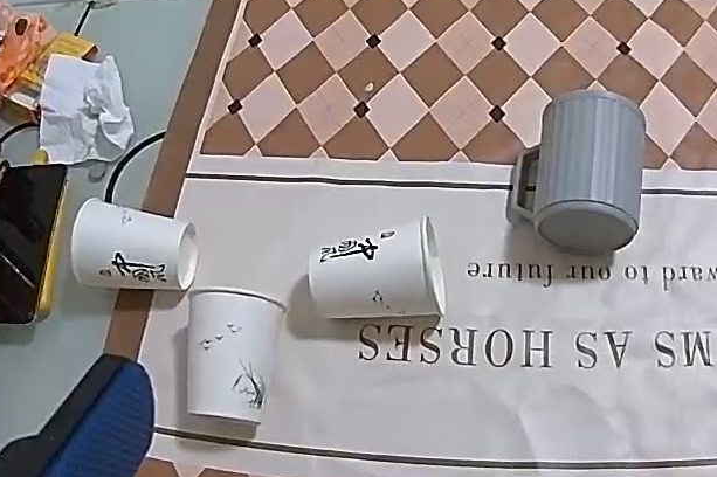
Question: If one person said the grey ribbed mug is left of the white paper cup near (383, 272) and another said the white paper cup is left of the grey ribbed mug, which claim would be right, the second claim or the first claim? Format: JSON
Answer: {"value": "the second claim"}

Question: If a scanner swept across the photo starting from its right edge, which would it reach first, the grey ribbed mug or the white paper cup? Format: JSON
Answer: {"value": "the grey ribbed mug"}

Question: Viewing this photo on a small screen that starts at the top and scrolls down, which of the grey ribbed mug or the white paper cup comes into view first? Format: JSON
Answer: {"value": "the grey ribbed mug"}

